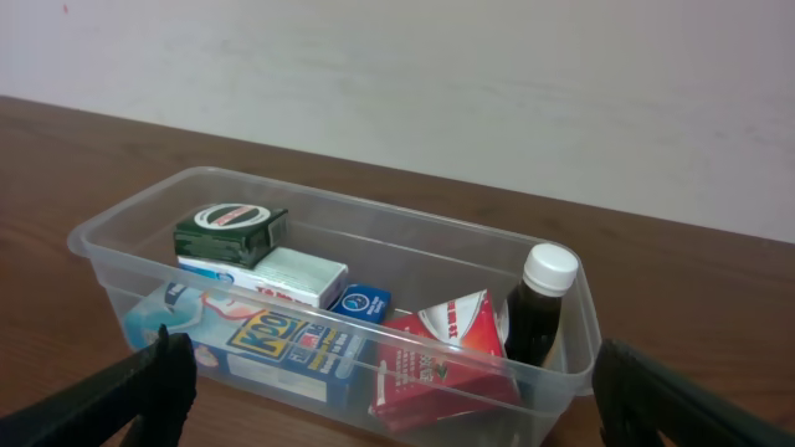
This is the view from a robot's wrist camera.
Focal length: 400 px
Is the green box near (230, 230) at a distance of less than 10 centimeters from the tips of the gripper fingers?
(A) Yes (B) No
Answer: B
Should the hand be moved left or right to match up with the blue box near (275, 350)?
(A) left (B) right
Answer: A
Would the hand remain short of the blue box near (275, 350) following a 20 centimeters forward move along its axis?
(A) Yes (B) No
Answer: B
How far is it, along the gripper's heading, from the fingertips to the dark bottle?
(A) 13.6 centimeters (B) 9.3 centimeters (C) 6.4 centimeters
Answer: A
How far to the side of the end effector does the white box near (292, 273) lie?
(A) 7.5 centimeters to the left (B) 7.5 centimeters to the right
Answer: A
How far must you still advance to be level with the white box near (292, 273)?
(A) 18.1 centimeters (B) 37.0 centimeters
Answer: A
Would you say the dark bottle is left or right of the gripper?
(A) left (B) right
Answer: B
Work out how far the red box near (449, 360) is from the camera's viewpoint.
(A) 20.3 centimeters (B) 12.5 centimeters
Answer: A
